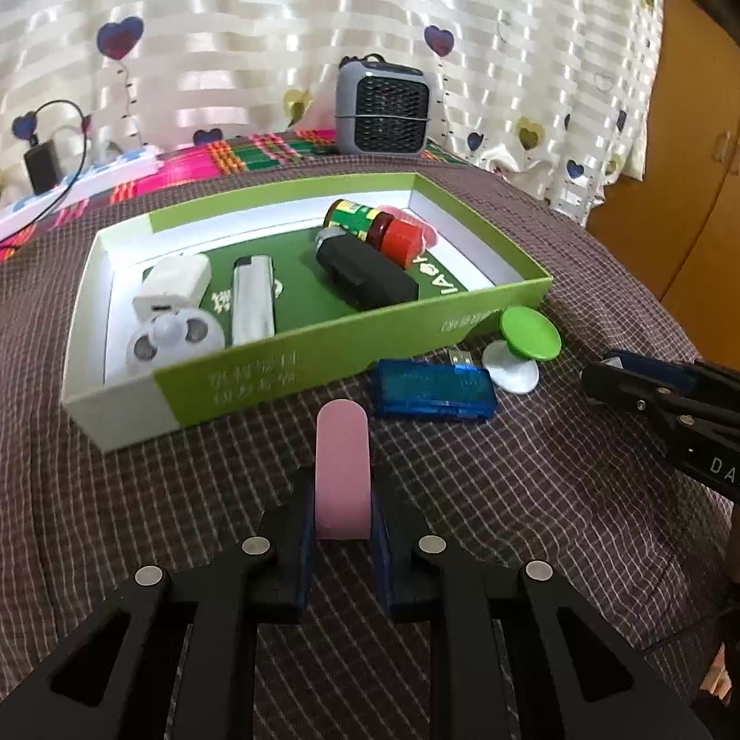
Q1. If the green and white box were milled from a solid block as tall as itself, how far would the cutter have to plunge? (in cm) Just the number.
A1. 3.4

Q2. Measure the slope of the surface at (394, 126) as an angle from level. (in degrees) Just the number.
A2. 85

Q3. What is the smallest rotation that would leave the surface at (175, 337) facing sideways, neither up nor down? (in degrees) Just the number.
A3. 75

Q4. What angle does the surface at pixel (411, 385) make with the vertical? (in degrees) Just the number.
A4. 87

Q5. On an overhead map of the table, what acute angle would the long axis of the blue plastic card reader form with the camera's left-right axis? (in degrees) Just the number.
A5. 3

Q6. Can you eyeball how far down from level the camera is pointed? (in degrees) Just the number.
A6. 50

